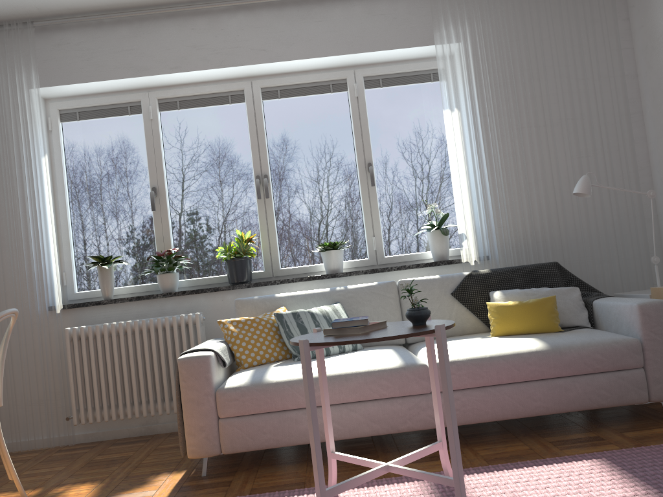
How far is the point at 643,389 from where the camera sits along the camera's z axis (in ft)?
9.17

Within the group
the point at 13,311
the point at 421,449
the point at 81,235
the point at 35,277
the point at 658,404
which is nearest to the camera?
the point at 421,449

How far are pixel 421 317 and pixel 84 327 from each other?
2.50 meters

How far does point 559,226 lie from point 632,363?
1.31 m

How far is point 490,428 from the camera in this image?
10.1 ft

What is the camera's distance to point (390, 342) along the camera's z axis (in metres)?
3.51

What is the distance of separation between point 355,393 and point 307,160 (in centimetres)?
203

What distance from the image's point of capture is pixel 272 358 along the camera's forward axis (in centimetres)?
320

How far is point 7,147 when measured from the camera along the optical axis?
386 centimetres

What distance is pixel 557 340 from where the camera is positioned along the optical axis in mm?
2902

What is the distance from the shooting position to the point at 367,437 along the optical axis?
3.17 meters

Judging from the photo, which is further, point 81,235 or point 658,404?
point 81,235

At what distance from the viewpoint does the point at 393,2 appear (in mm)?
4037

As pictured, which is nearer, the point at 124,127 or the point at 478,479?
the point at 478,479

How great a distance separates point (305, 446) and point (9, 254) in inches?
94.2

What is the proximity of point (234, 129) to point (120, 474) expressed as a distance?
244 centimetres

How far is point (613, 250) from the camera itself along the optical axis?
3899mm

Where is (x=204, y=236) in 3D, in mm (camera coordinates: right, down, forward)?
(-925, -161, 4193)

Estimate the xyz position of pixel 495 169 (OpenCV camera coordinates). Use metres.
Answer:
(1.12, -0.61, 3.92)

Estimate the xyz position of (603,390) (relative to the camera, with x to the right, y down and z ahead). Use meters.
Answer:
(1.32, 0.64, 2.79)

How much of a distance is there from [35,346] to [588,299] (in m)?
3.52

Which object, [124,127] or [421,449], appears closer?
[421,449]

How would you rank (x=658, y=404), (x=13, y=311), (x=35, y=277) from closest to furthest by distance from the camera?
1. (x=13, y=311)
2. (x=658, y=404)
3. (x=35, y=277)
